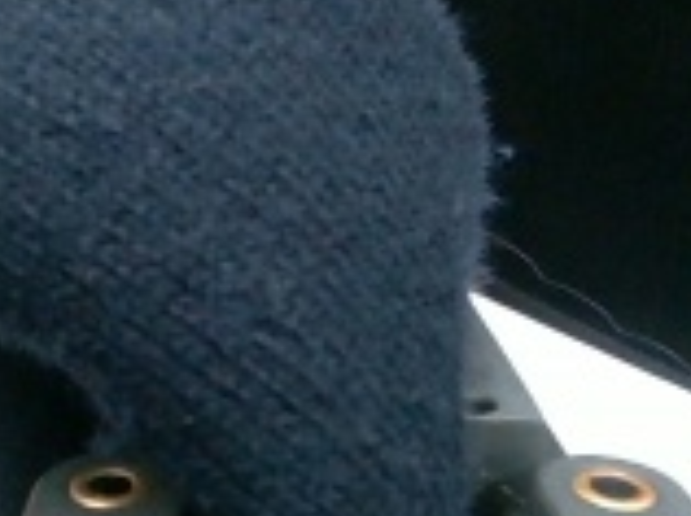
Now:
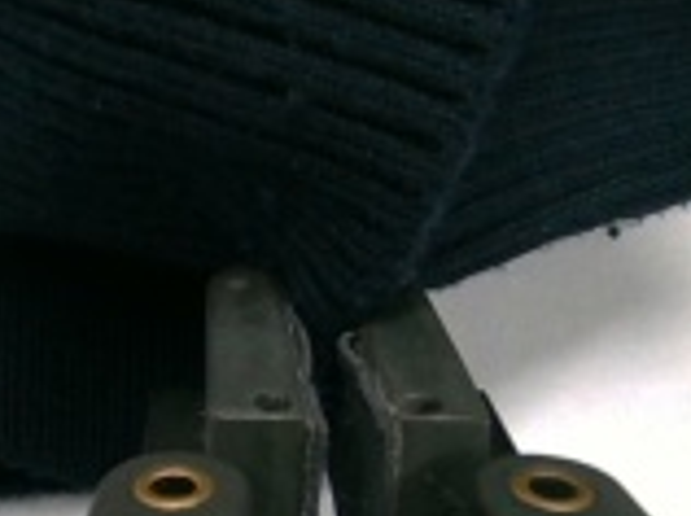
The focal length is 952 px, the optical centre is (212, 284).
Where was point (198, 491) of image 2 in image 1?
on the gripper
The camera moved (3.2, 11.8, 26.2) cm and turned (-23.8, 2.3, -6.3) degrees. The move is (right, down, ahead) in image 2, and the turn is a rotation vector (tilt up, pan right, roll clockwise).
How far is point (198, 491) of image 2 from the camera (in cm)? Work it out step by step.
Same point in image 1: it moves with the camera, so can't triangulate
Depth: about 7.0 cm
